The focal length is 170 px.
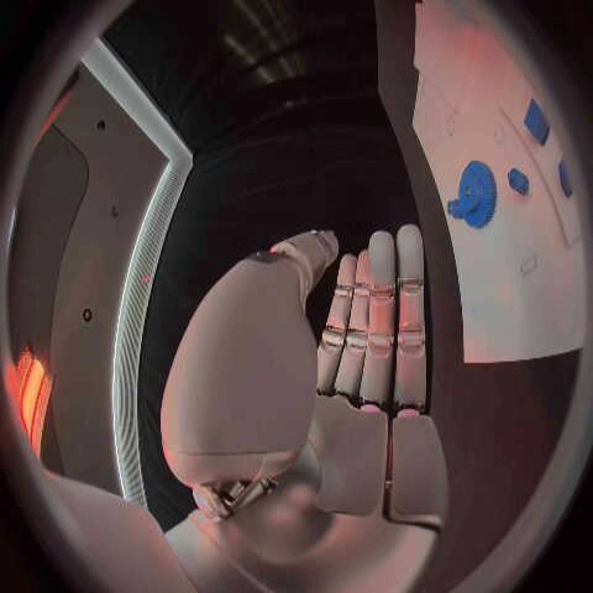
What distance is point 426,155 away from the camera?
0.770ft

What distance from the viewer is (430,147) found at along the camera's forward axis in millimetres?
214

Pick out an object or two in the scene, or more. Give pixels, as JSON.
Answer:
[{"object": "gear", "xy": [475, 194]}]
